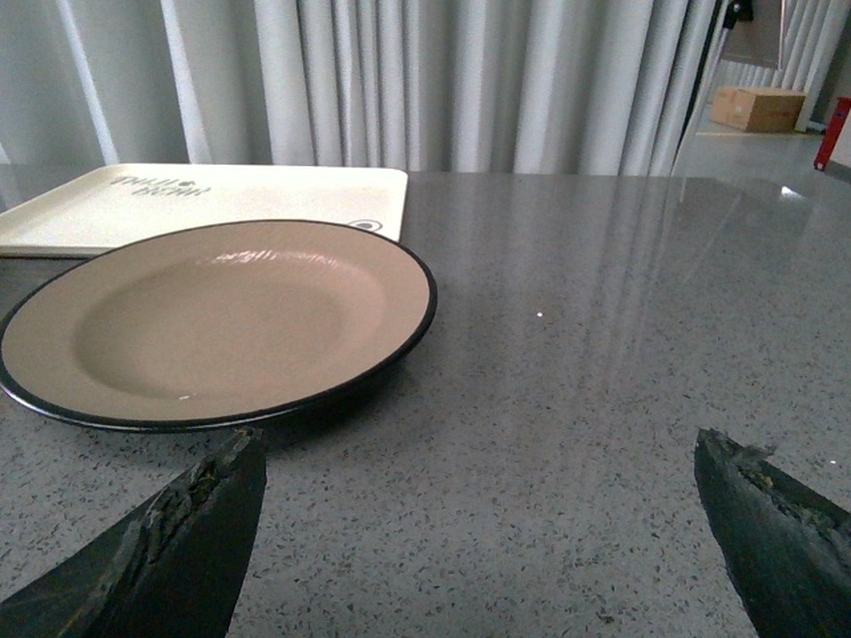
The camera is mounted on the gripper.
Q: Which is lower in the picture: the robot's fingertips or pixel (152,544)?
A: Pixel (152,544).
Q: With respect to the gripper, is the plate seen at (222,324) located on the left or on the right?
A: Left.
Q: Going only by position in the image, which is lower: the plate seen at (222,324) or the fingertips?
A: The fingertips.
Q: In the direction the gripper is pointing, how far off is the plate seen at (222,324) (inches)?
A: 8.2 inches.
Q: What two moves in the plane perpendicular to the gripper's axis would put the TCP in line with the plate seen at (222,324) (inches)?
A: Left by 5.3 inches, down by 3.7 inches.
